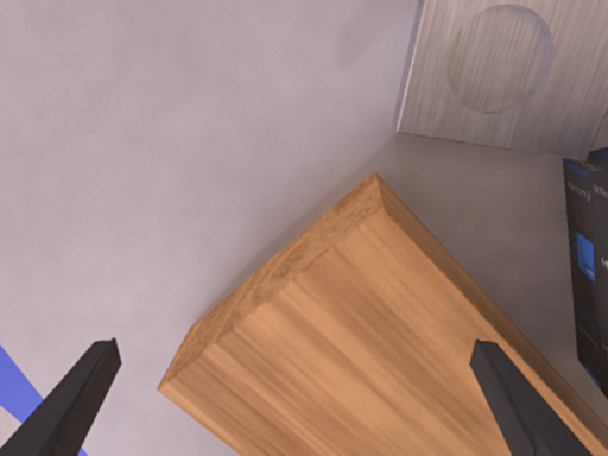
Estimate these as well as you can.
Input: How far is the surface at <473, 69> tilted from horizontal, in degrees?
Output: 0
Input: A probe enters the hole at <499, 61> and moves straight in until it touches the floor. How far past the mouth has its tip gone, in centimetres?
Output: 0.5
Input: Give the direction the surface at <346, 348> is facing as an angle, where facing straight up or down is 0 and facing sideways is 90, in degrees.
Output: 0
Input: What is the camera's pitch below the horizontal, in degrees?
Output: 66
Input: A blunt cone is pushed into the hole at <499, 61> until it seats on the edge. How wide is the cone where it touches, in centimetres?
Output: 2.9
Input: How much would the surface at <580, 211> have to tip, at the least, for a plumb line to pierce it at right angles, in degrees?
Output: 90
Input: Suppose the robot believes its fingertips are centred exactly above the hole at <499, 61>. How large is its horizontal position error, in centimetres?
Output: 8.4
